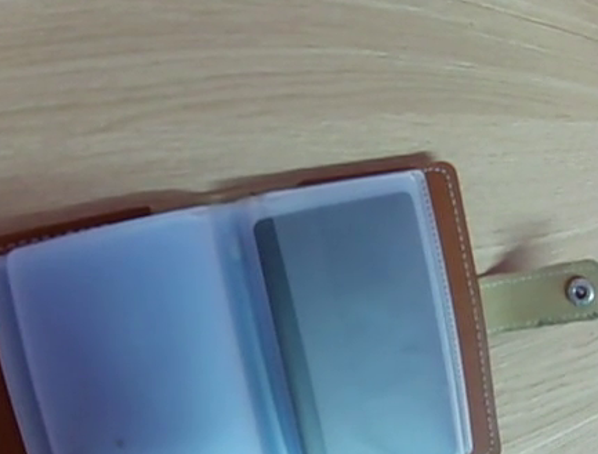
> Estimate the camera's range to the spot at column 337, row 153.
Approximately 7.0 in.
> Tell me the distance between the camera and the spot at column 307, row 439.
Approximately 5.9 in.
> If you stretched a string from the spot at column 217, row 400 straight to the spot at column 390, row 381, how long would it be?
Approximately 2.1 in.
> Judging from the image, how far is the spot at column 392, row 283 from the spot at column 337, row 153?
Approximately 1.7 in.
> the spot at column 390, row 381 further than 16 in from cam
No.
> Of the spot at column 392, row 283 and the spot at column 217, row 400, which has the smaller depth?
The spot at column 217, row 400.
